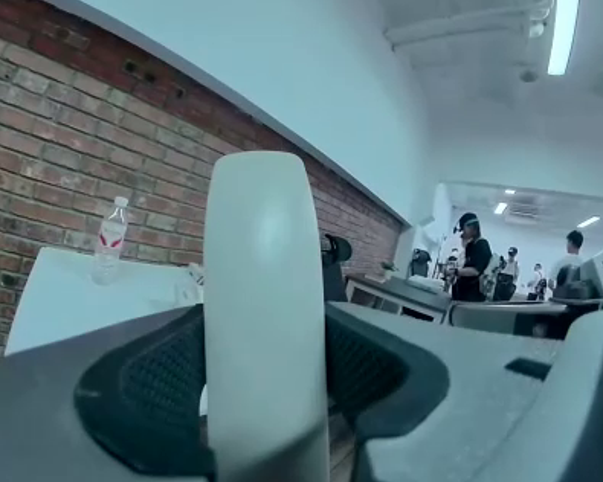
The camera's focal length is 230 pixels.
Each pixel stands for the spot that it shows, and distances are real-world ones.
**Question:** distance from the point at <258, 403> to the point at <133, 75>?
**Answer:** I get 873mm.

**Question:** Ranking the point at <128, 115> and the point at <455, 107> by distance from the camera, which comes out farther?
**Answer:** the point at <455, 107>

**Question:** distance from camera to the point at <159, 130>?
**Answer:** Its depth is about 619mm.

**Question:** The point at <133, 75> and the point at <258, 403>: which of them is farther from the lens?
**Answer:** The point at <133, 75> is the more distant one.

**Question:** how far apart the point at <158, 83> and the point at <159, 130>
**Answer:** That's roughly 169mm.

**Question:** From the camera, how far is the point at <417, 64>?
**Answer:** It's roughly 2070mm from the lens.

